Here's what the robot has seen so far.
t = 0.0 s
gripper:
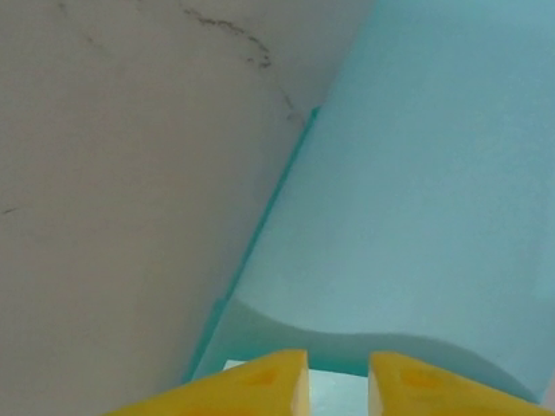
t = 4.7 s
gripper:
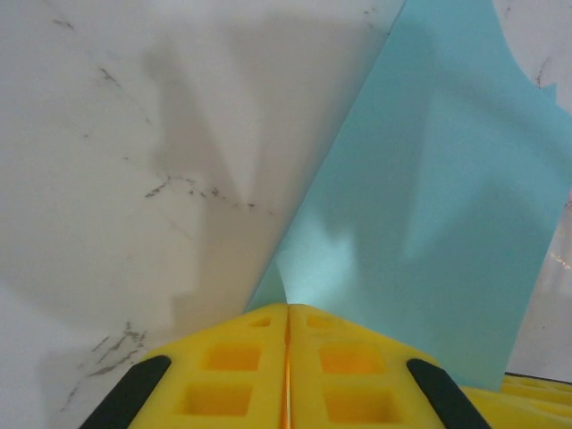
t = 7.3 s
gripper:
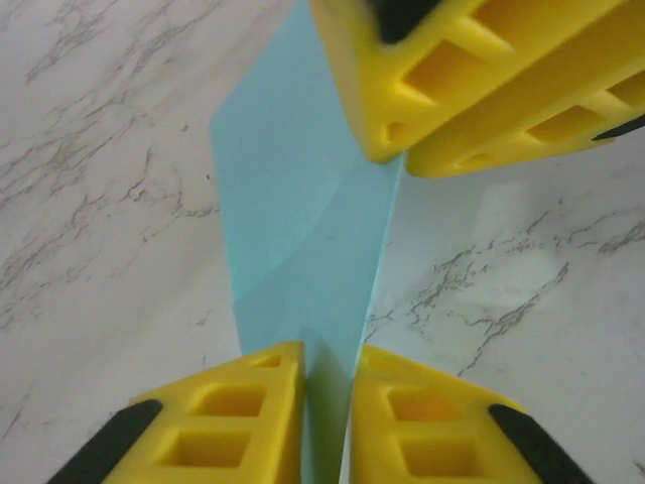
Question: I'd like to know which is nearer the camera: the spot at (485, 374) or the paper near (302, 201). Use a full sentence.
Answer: For the spot at (485, 374) versus the paper near (302, 201), closer to the camera is the spot at (485, 374).

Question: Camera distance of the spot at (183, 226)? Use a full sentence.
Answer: The z-distance from the camera to the spot at (183, 226) is 0.169 meters.

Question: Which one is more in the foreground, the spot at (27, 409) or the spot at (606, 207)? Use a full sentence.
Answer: Comparing the spot at (27, 409) with the spot at (606, 207), the nearer to the camera is the spot at (606, 207).

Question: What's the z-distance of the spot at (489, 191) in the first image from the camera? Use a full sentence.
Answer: In camera coordinates, the spot at (489, 191) in the first image has a depth of 0.122 meters.

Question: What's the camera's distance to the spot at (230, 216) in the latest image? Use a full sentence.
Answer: Along the camera's viewing axis, the spot at (230, 216) in the latest image is 0.163 meters out.

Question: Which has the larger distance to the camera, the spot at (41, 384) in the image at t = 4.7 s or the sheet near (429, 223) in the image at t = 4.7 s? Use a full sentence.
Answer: Checking the spot at (41, 384) in the image at t = 4.7 s against the sheet near (429, 223) in the image at t = 4.7 s, the farther from the camera turns out to be the sheet near (429, 223) in the image at t = 4.7 s.

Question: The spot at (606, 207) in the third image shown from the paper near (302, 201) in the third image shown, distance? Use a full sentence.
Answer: The vector from the spot at (606, 207) in the third image shown to the paper near (302, 201) in the third image shown has a length of 0.100 meters.

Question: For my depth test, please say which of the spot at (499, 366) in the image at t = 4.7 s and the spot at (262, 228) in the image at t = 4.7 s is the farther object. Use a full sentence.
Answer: Between the spot at (499, 366) in the image at t = 4.7 s and the spot at (262, 228) in the image at t = 4.7 s, the one lying at greater depth is the spot at (499, 366) in the image at t = 4.7 s.

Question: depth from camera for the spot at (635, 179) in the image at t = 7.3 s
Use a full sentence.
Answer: Judging by eye, the spot at (635, 179) in the image at t = 7.3 s is 0.123 meters from the camera.

